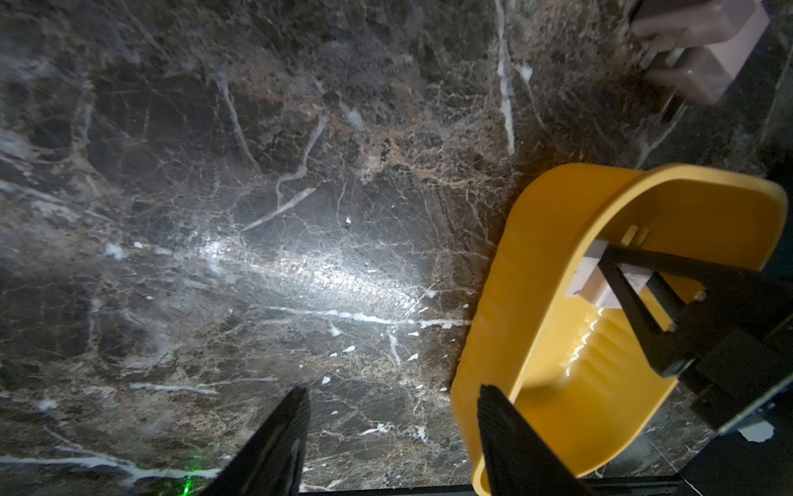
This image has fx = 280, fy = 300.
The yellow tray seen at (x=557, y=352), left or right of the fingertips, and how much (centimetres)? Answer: Something like 16.0 centimetres right.
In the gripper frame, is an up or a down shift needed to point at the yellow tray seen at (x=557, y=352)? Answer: The gripper should go down.
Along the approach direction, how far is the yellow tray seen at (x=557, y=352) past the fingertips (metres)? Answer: Roughly 0.131 metres.
